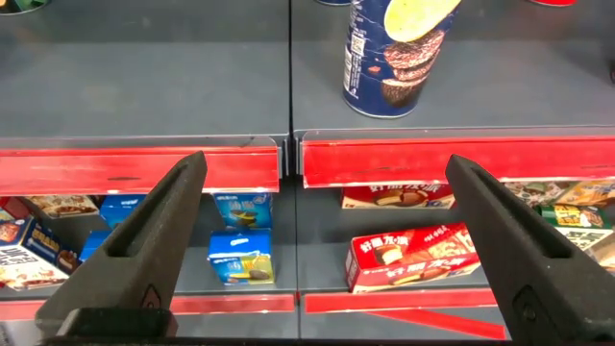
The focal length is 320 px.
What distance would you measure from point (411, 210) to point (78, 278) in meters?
0.639

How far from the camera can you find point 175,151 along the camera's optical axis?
0.239 metres

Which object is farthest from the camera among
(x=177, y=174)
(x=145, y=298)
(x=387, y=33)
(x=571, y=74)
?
(x=571, y=74)

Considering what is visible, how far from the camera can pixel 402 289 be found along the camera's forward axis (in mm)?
561

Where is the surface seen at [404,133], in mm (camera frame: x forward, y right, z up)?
(244, 76, 30)

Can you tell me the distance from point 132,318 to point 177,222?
1.41 inches

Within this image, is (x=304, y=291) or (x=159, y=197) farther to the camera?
(x=304, y=291)

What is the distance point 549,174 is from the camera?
0.840 feet

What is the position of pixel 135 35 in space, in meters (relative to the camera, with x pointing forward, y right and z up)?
(0.331, -0.180, 0.144)

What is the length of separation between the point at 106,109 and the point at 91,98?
0.023 m

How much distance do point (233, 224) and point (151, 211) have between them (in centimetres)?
51.2

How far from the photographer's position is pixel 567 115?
256 mm

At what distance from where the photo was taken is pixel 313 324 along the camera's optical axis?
0.769 m

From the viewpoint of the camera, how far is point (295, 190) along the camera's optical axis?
67.4 cm

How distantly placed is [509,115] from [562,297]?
0.231 meters

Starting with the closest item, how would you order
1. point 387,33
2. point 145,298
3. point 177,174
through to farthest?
1. point 145,298
2. point 177,174
3. point 387,33

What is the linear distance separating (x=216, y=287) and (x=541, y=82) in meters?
0.532

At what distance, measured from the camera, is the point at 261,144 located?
0.241 metres

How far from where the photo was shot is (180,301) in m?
0.540

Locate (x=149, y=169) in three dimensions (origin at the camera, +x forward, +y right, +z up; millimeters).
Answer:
(245, -122, 2)

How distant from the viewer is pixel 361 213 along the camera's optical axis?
2.114 feet

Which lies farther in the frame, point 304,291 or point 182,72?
point 304,291

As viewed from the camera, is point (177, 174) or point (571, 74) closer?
point (177, 174)
